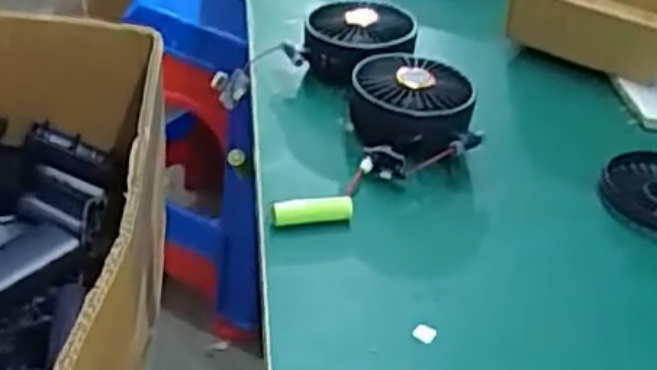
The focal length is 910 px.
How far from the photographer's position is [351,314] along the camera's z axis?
487 millimetres

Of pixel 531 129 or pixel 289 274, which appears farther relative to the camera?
pixel 531 129

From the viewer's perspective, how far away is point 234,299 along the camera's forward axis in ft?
4.730

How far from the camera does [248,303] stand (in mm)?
1441

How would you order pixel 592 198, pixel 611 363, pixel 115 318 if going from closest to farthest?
pixel 115 318
pixel 611 363
pixel 592 198

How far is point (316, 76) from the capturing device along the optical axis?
2.301 ft

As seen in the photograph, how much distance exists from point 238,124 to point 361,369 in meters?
0.332

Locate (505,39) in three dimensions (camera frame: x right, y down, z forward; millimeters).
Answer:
(155, -127, 796)

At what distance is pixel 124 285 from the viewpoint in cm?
40.7

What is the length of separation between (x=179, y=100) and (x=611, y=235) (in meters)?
0.850

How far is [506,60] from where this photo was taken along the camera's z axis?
78.6 centimetres

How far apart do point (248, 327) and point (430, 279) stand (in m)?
0.957

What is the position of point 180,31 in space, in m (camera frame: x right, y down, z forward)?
(-0.204, -0.212, 1.247)

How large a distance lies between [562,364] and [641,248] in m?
0.119

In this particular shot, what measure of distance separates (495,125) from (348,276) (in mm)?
210

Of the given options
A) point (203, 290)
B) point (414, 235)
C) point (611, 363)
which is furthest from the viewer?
point (203, 290)

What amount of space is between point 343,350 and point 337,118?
23.5cm

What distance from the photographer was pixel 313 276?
1.677 ft

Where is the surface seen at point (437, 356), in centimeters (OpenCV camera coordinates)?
(5.7, 9.0, 48.3)

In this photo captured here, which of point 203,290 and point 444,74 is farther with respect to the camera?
point 203,290

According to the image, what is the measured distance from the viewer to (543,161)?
0.646m

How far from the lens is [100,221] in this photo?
59.5cm
